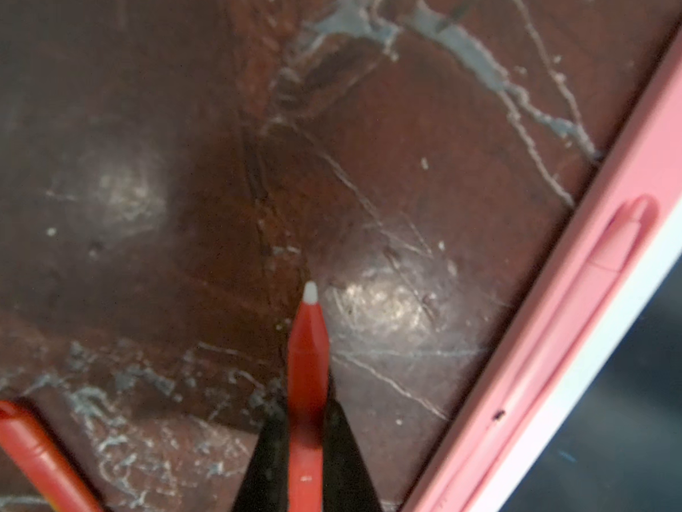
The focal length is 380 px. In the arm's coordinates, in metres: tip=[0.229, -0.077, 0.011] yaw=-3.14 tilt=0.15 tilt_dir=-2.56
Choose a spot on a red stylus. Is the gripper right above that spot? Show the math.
Red stylus: at (306, 368)
Spot straight below the gripper: (303, 416)
Error right in the picture ~ 0.000 m
Error up in the picture ~ 0.018 m
Picture right, in the arm's axes = (cos(yaw), sin(yaw)) = (cos(-3.14), sin(-3.14)) = (-1.000, -0.002)
Picture up, in the arm's axes = (-sin(yaw), cos(yaw)) = (0.002, -1.000)
Move = error right * picture right + error up * picture up = 0.000 * (-1.000, -0.002) + 0.018 * (0.002, -1.000) = (0.000, -0.018) m
Goal = tip + move = (0.229, -0.077) + (0.000, -0.018) = (0.229, -0.095) m
Distance to move = sqrt(0.000**2 + (-0.018)**2) = 0.018 m
Lined up (within 0.02 m)? 0.018 < 0.02, so yes
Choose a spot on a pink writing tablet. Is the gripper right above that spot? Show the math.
Pink writing tablet: at (552, 332)
Spot straight below the gripper: (303, 416)
Error right in the picture ~ 0.056 m
Error up in the picture ~ 0.024 m
Picture right, in the arm's axes = (cos(yaw), sin(yaw)) = (cos(-3.14), sin(-3.14)) = (-1.000, -0.002)
Picture up, in the arm's axes = (-sin(yaw), cos(yaw)) = (0.002, -1.000)
Move = error right * picture right + error up * picture up = 0.056 * (-1.000, -0.002) + 0.024 * (0.002, -1.000) = (-0.056, -0.024) m
Goal = tip + move = (0.229, -0.077) + (-0.056, -0.024) = (0.173, -0.101) m
Distance to move = sqrt((-0.056)**2 + (-0.024)**2) = 0.061 m
Lined up (within 0.02 m)? 0.061 >= 0.02, so no
